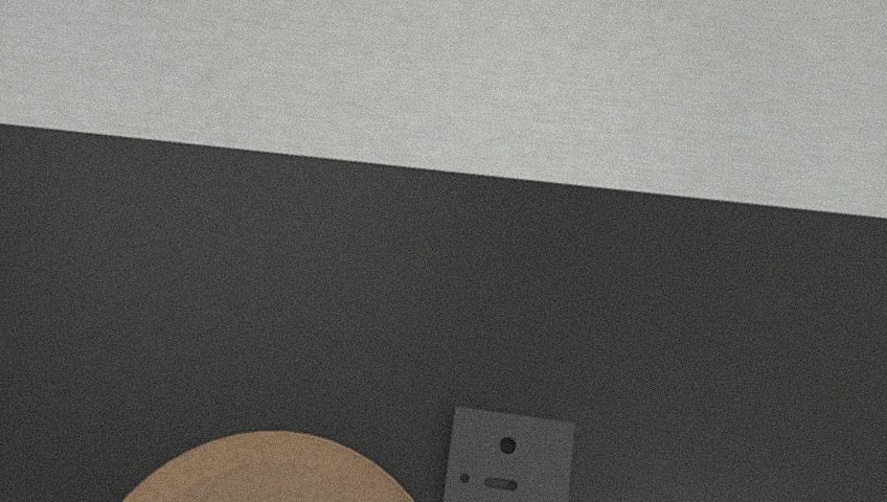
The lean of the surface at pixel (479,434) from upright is 90 deg.
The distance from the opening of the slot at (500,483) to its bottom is 0.3 inches.
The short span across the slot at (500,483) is 0.2 inches.
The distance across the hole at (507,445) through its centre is 0.4 inches.
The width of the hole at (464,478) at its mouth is 0.2 inches.
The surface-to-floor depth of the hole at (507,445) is 0.7 inches.
